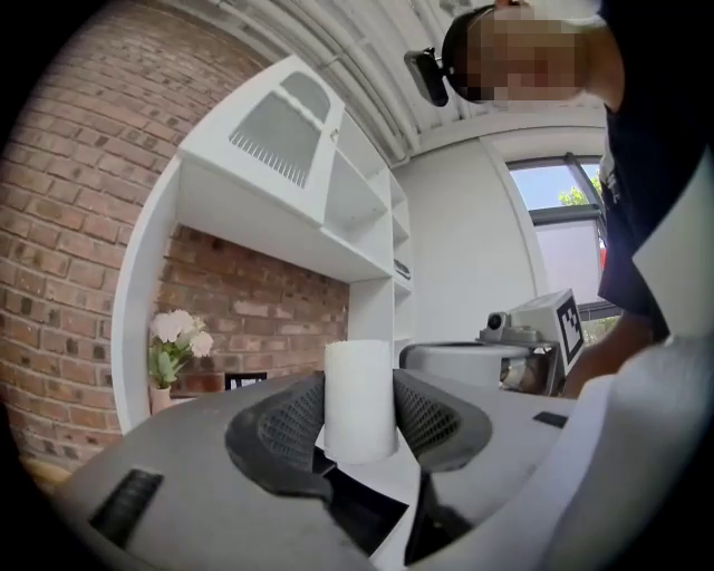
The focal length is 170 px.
[INFO] range to pixel <494, 301>: 924mm
[INFO] deeper of pixel <287, 244> and pixel <343, 220>: pixel <343, 220>
[INFO] pixel <346, 400> camera depth: 90mm
[INFO] measured depth of pixel <338, 328>: 849mm
[INFO] real distance pixel <346, 400> to pixel <362, 410>: 11mm
[INFO] pixel <327, 335> depth estimate: 782mm
